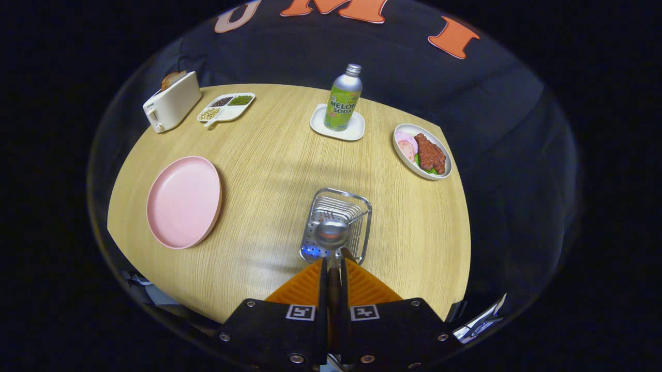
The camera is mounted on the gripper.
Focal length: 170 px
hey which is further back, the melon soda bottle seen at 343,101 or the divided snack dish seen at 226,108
divided snack dish
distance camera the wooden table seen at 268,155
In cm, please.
33.6
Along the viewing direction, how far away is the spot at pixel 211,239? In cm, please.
23.4
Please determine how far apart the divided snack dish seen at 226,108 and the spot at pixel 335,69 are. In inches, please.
16.4
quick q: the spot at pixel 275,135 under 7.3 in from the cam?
No.
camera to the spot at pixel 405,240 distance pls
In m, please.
0.302
